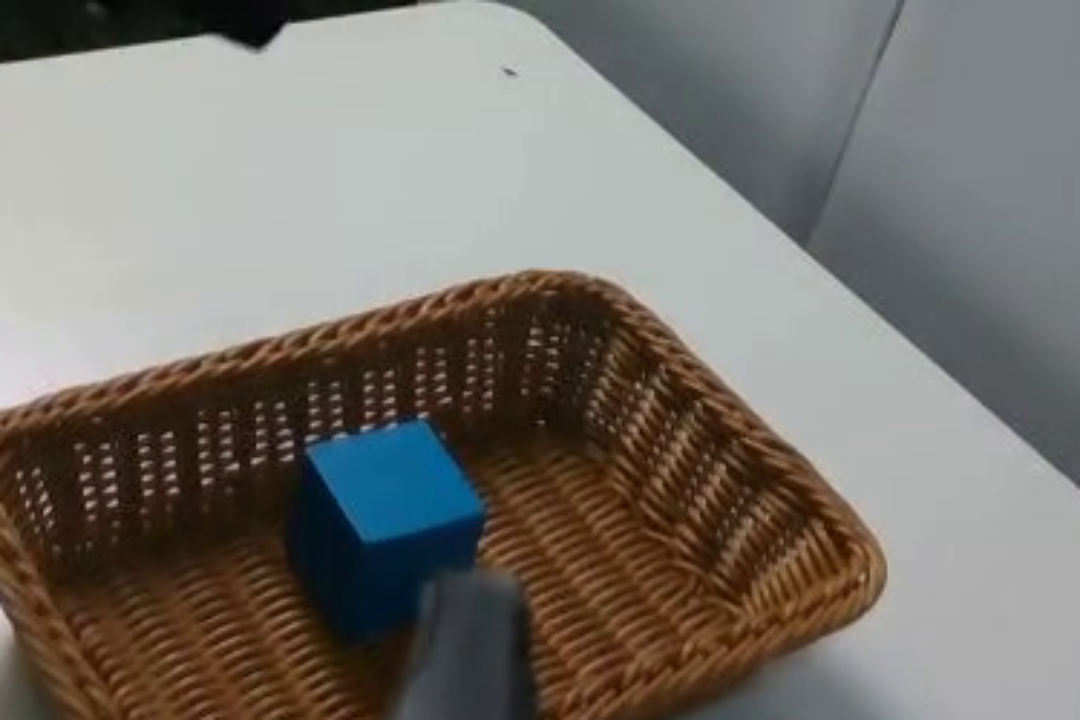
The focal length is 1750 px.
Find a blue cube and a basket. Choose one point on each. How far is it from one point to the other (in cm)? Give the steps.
Blue cube: pixel (387, 525), depth: about 59.7 cm
Basket: pixel (672, 479), depth: about 70.1 cm
Difference across the image: about 11.4 cm
Depth difference = 70.1 - 59.7 = 10.4 cm
Total distance = sqrt(difference across the image^2 + depth difference^2) = sqrt(11.4^2 + 10.4^2) = 15.4 cm
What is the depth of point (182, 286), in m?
0.785
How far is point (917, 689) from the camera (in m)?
0.670
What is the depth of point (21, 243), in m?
0.789
